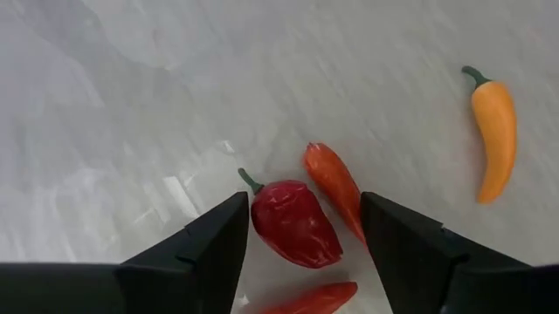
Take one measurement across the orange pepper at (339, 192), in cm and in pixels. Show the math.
Physical span ≈ 1.3 cm
Endpoints: (329, 201), (354, 181)
Apparent span = √((354 − 329)² + (201 − 181)²) = 32 px
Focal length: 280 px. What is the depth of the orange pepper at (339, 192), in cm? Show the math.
Distance from the camera = focal length × physical span ÷ apparent span = 280 × 1.3 ÷ 32 = 11.4 cm
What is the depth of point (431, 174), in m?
0.124
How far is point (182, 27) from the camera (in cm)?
13.1
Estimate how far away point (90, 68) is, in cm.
12.7
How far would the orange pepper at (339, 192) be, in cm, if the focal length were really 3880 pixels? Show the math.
Distance from the camera = focal length × physical span ÷ apparent span = 3880 × 1.3 ÷ 32 = 157.6 cm
